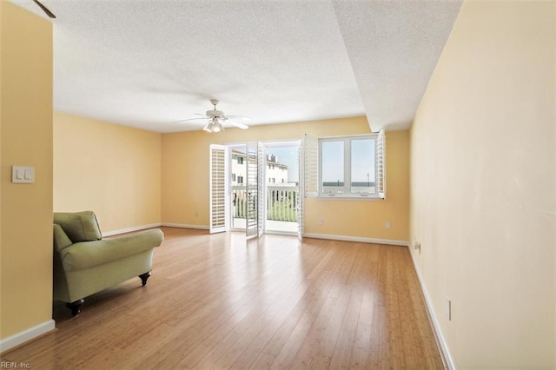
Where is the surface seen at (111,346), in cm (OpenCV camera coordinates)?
(-117, 114, 187)

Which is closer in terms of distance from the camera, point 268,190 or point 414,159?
point 414,159

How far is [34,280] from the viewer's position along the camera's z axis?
1.98 m

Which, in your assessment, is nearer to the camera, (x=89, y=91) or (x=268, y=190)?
(x=89, y=91)

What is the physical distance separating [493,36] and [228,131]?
18.3 ft

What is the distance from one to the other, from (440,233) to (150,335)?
231cm

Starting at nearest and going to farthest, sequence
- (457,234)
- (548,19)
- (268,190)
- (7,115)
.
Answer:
(548,19) < (457,234) < (7,115) < (268,190)

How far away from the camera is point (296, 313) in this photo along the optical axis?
2340 millimetres

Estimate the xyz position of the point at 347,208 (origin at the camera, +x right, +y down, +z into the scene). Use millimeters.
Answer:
(1362, 448, 5172)

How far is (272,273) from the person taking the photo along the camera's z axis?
3.39 m

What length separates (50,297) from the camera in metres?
2.08

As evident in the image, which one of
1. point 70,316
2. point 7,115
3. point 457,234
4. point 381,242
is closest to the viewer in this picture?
point 457,234

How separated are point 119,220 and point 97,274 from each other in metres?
3.88

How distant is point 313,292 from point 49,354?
2153 millimetres

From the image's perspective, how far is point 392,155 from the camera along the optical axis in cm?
487

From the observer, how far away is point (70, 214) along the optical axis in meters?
2.49

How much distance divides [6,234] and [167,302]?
4.39 ft

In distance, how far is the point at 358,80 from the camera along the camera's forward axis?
249 centimetres

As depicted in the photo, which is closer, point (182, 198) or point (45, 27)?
point (45, 27)

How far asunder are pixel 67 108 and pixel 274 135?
3724 mm

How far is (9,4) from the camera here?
1.86 meters

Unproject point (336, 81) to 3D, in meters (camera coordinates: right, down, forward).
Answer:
(0.72, -1.28, 3.28)

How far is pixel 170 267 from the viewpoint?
3611mm
